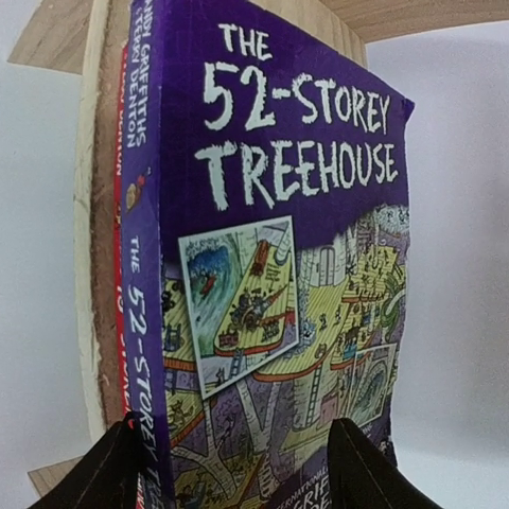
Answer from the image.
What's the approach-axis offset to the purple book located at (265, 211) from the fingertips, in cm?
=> 2.6 centimeters in the pointing direction.
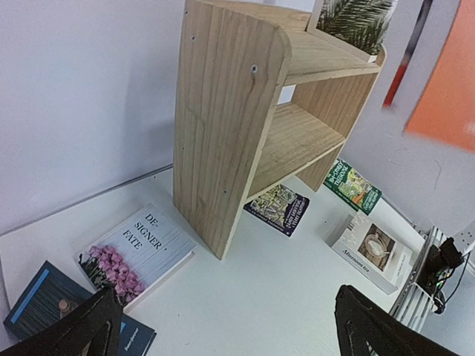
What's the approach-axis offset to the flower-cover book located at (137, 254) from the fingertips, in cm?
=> 29.9 centimeters in the pointing direction.
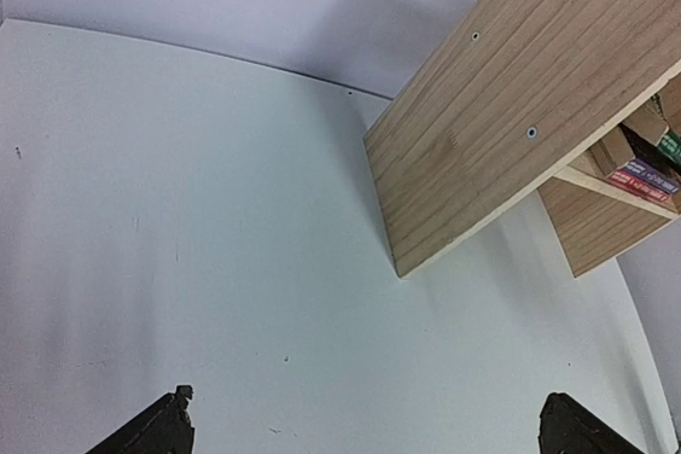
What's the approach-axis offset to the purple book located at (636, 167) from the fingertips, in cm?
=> 26.0 centimeters in the pointing direction.
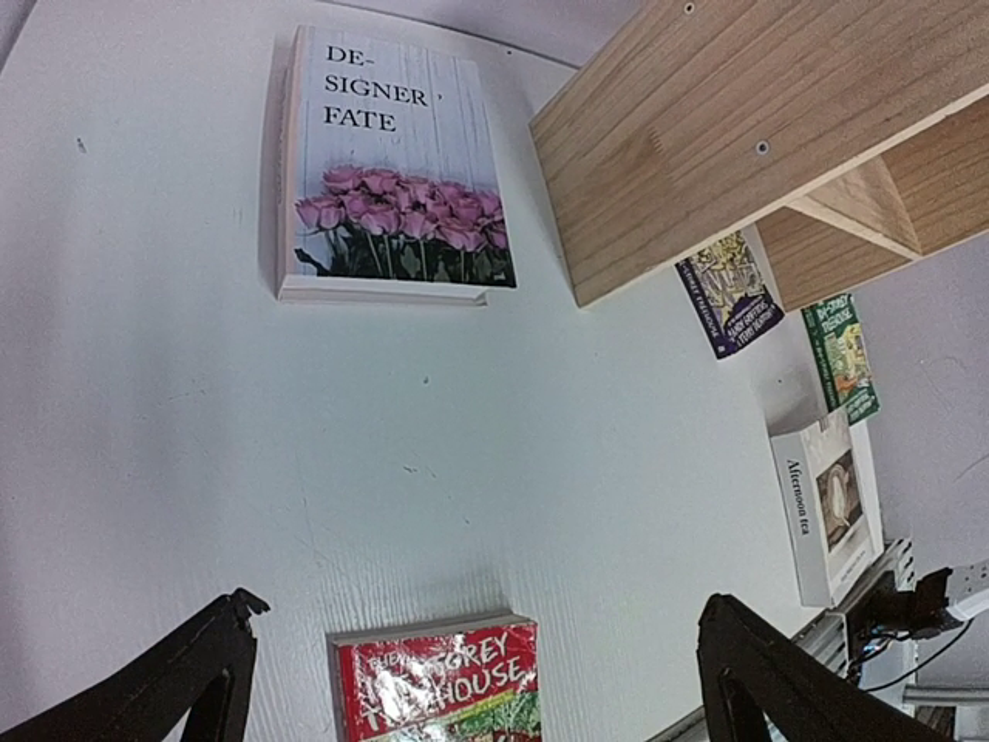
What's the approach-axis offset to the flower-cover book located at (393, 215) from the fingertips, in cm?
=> 27.6 centimeters in the pointing direction.
